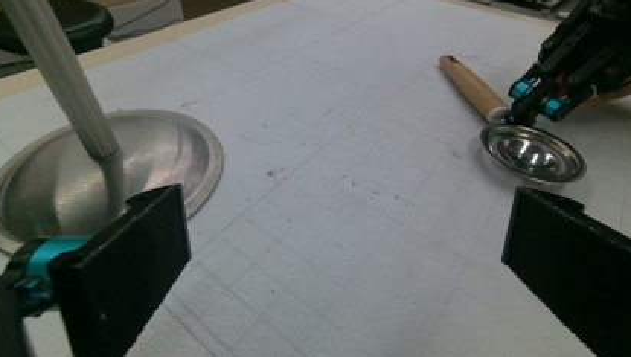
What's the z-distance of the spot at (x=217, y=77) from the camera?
331 mm
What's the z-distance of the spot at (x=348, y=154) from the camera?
255 mm
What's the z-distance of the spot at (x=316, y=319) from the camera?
162 mm
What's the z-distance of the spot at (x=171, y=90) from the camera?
306 mm
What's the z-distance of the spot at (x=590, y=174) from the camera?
255 mm
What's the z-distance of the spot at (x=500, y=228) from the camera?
211 mm
